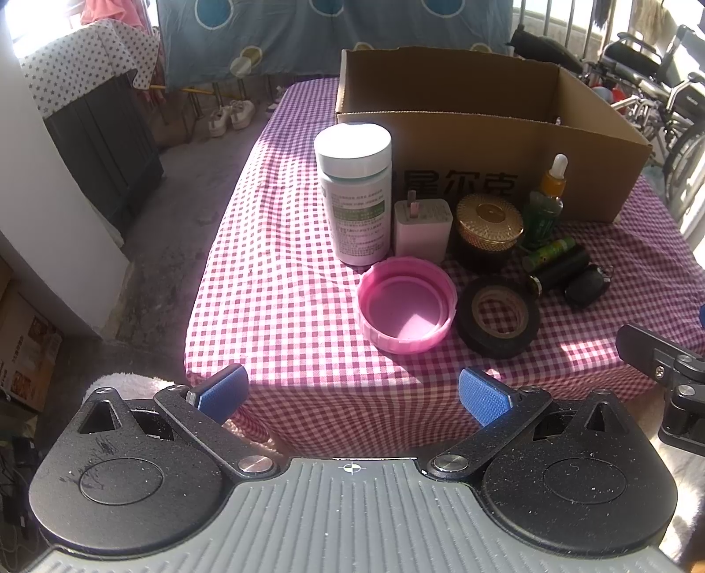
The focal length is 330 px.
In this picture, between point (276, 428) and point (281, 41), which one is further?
point (281, 41)

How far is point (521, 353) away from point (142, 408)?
226mm

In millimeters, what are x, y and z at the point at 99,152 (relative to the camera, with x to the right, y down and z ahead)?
(-801, -439, 736)

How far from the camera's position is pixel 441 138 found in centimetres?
21.9

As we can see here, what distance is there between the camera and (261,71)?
128.6 centimetres

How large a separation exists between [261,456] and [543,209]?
253 millimetres

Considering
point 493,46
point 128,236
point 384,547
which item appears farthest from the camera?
point 493,46

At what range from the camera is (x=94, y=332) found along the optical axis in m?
0.704

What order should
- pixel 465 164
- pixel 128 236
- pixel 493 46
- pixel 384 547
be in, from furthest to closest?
pixel 493 46 → pixel 128 236 → pixel 465 164 → pixel 384 547

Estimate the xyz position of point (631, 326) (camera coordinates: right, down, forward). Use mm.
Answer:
(124, 15, 109)

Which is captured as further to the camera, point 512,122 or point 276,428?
point 276,428

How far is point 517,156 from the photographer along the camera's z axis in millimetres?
225

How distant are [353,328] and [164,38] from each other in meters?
1.748

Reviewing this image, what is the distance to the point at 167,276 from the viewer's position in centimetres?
86.8

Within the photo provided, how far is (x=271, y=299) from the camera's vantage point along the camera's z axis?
253 millimetres

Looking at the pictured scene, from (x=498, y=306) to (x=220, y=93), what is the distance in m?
1.765

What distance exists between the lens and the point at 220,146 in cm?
127.1

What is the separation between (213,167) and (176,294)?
24.36 inches

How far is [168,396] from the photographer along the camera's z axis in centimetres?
8.4

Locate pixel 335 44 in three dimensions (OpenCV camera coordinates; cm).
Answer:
(-8.7, -112.7, 119.5)

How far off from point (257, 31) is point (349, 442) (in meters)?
1.622

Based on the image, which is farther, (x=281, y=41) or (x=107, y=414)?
(x=281, y=41)

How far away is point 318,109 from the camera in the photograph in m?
0.438
